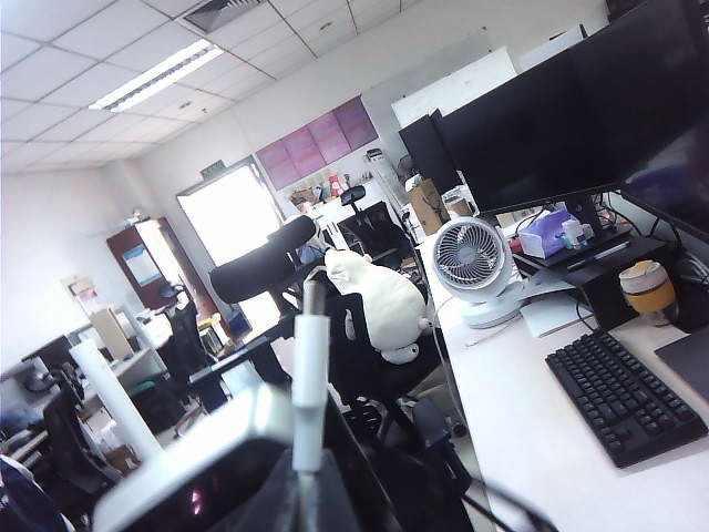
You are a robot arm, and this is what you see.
Q1. Work out which of the desk fan seen at (468,258) and point (524,114) is closer to the camera.
A1. point (524,114)

Q2. How far is point (531,246) from where the picture was taken? Roughly is fine.
A2. 140 cm

Q3. In this picture, how far from the camera is point (502,413)? Roughly is fine.
A3. 100 cm

Q4. Please tell me the depth of point (582,90) as seen from the camera. Roughly is fine.
A4. 107 cm

Q5. Point (143,362) — depth? Roughly is fine.
A5. 446 cm

